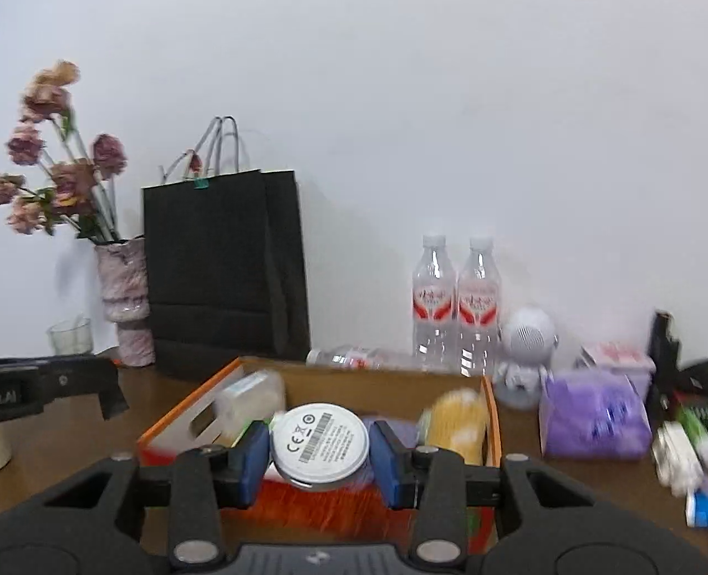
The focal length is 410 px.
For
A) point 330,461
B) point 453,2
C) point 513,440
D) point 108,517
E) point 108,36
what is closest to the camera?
point 108,517

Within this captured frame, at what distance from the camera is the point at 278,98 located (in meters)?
0.622

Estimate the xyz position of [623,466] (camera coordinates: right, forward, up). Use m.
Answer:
(0.321, 0.372, -0.194)

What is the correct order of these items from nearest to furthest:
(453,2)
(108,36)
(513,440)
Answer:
(513,440), (453,2), (108,36)

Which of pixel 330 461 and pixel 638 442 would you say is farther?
pixel 638 442

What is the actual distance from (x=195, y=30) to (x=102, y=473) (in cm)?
81.0

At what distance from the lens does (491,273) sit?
0.547 meters

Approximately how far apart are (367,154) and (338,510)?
491 mm

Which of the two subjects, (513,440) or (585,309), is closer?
(513,440)

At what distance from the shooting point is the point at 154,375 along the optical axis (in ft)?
2.168

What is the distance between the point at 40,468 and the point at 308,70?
0.695m

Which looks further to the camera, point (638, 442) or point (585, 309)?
point (585, 309)

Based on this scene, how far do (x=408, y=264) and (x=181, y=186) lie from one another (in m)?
0.372

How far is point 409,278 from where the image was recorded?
62.8 centimetres

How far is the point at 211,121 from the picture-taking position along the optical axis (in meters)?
0.664

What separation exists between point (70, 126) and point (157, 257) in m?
0.266

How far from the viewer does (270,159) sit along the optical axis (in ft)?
2.134

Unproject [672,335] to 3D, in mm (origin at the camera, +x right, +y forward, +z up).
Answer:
(499, 497, -56)

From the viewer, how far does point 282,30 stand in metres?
0.591

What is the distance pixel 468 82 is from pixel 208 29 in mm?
474

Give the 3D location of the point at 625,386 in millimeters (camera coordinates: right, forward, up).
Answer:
(329, 407, -106)

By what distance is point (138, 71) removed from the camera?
68.3 centimetres

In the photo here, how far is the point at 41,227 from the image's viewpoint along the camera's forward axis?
1.963ft
